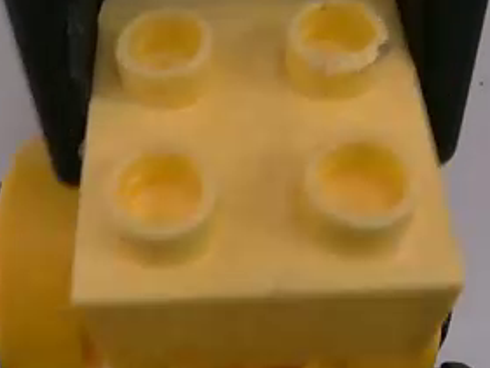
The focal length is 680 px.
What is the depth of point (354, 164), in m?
0.06
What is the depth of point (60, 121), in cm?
7.1
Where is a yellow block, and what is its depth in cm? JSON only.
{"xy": [264, 218], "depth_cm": 5.9}
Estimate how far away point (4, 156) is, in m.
0.13
